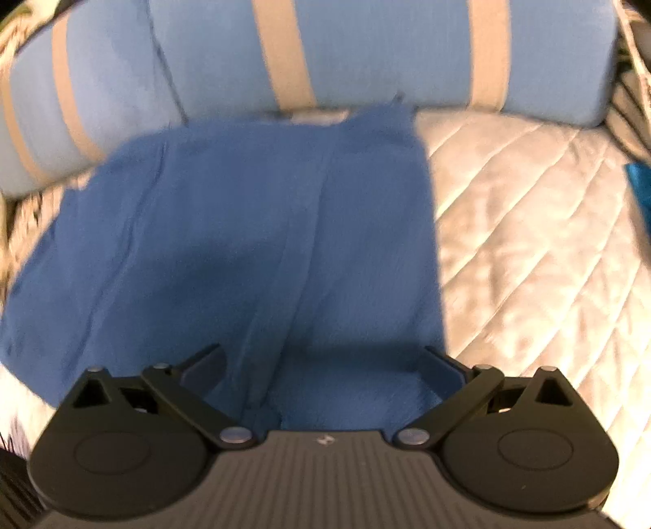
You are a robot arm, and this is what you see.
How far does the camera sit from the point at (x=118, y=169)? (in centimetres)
I'd estimate 28.3 cm.
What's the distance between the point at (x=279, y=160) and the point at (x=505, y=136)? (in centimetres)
Around 22.6 cm.
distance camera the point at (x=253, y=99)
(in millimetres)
Estimated at 323 mm.
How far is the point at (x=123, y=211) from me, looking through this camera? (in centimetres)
I'd estimate 24.7 cm.
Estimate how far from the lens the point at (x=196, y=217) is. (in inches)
Depth: 8.7 in.
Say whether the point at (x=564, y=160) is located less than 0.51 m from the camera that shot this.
yes
